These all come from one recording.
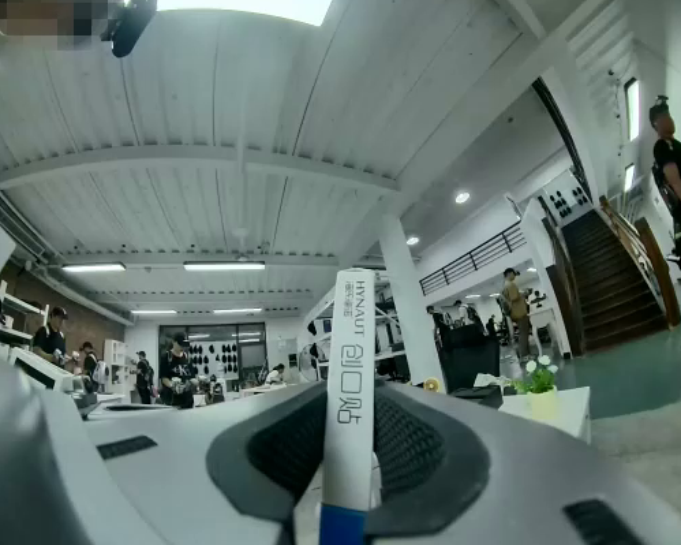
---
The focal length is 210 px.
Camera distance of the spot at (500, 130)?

~410 centimetres.

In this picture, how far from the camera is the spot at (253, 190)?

~219 centimetres.

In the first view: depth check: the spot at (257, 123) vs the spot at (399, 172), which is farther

The spot at (399, 172).

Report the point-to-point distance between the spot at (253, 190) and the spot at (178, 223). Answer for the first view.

~120 centimetres.

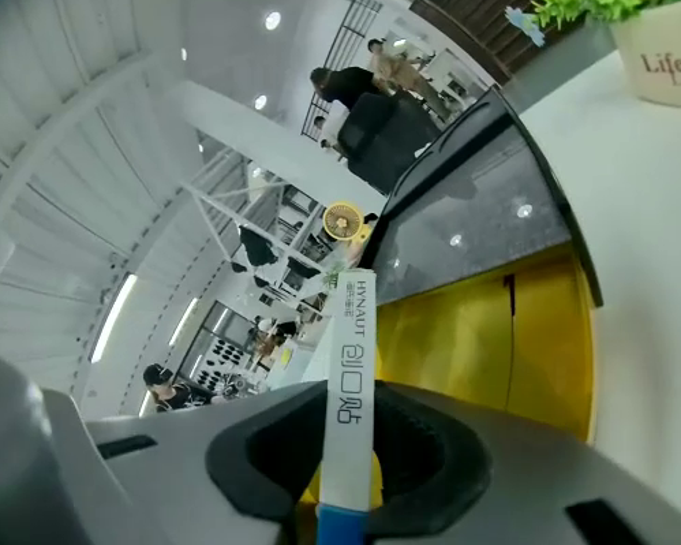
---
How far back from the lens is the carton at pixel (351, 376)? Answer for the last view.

~8 centimetres.

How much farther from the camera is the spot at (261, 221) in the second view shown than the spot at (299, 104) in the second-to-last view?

55 centimetres.

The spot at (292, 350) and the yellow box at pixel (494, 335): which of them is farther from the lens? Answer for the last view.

The spot at (292, 350).

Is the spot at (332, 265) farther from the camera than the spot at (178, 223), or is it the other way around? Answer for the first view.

The spot at (332, 265).

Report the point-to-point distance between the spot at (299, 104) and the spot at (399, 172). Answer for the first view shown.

~131 centimetres.

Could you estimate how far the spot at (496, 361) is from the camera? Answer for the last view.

~11 centimetres.

